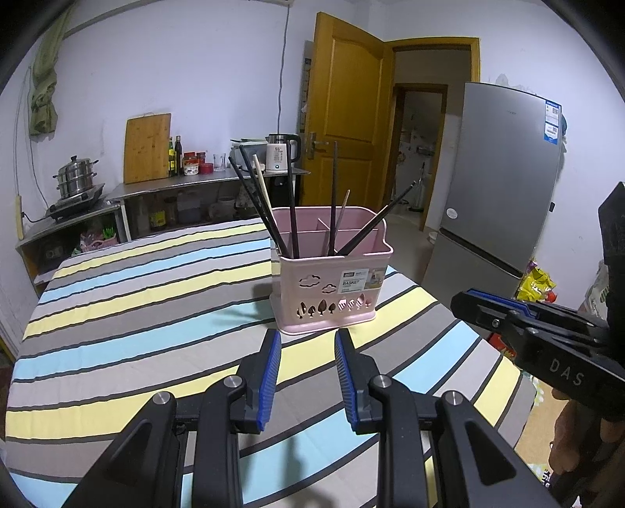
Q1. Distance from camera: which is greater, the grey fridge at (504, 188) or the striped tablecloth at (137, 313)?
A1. the grey fridge

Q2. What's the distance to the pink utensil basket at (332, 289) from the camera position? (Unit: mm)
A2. 288 millimetres

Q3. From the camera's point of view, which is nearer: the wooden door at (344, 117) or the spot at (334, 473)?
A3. the spot at (334, 473)

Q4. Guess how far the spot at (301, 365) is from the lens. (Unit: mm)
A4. 264 millimetres

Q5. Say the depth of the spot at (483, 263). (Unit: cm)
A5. 88.4 centimetres

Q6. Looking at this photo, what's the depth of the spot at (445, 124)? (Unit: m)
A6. 2.121 metres

